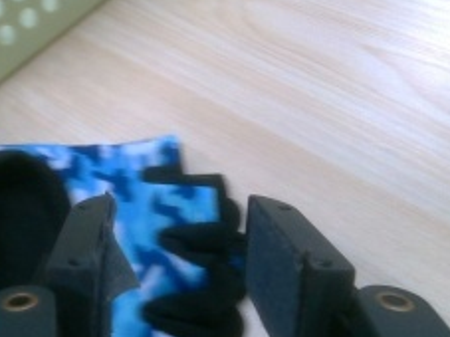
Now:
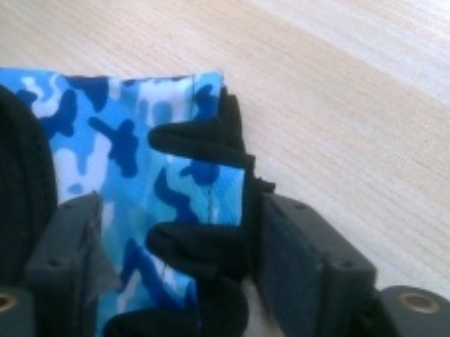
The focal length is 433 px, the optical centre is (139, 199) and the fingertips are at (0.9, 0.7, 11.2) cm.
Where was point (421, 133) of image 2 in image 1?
[348, 200]
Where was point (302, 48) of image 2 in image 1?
[259, 139]
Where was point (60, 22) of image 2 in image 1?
[76, 120]
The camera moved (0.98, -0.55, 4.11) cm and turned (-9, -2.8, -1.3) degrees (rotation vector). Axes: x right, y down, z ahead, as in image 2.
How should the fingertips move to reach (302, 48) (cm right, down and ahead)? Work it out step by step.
Same point in image 1: (259, 139)
Lens distortion: small
Corrected for the turn = (259, 139) rotated by (9, 2.8, 1.3) degrees = (289, 69)
Disparity in y = 69 - 48 = 21 px
Pixels from centre = 69 - 199 = -130 px
Depth = (focal length * move down - pixels from centre * move ahead) / disparity = (433 * (-0.55) - (-130) * 4.11) / 21 = (-238.15 - (-534.3)) / 21 = 296.15 / 21 = 14.1 cm
Right of the camera = (x - centre x) * depth / focal length = (302 - 139) * 14.1 / 433 = 5.3 cm
Down from the camera = (y - centre y) * depth / focal length = (48 - 199) * 14.1 / 433 = -4.9 cm
From the fingertips = (right, down, depth) - fingertips = (5.3, -4.9, 14.1) - (0.9, 0.7, 11.2) = (4.4, -5.6, 2.9) cm
Between the fingers? no
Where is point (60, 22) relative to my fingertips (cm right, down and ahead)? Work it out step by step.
Same point in image 1: (76, 120)
Lens distortion: small
Corrected for the turn = (76, 120) rotated by (9, 2.8, 1.3) degrees = (98, 46)
Disparity in x = 98 - 60 = 38 px
Pixels from centre = 98 - 139 = -41 px
Depth = (focal length * move right - pixels from centre * move ahead) / disparity = (433 * 0.98 - (-41) * 4.11) / 38 = (424.34 - (-168.51)) / 38 = 592.85 / 38 = 15.6 cm
Right of the camera = (x - centre x) * depth / focal length = (60 - 139) * 15.6 / 433 = -2.8 cm
Down from the camera = (y - centre y) * depth / focal length = (22 - 199) * 15.6 / 433 = -6.4 cm
From the fingertips = (right, down, depth) - fingertips = (-2.8, -6.4, 15.6) - (0.9, 0.7, 11.2) = (-3.7, -7.1, 4.4) cm
Between the fingers? no
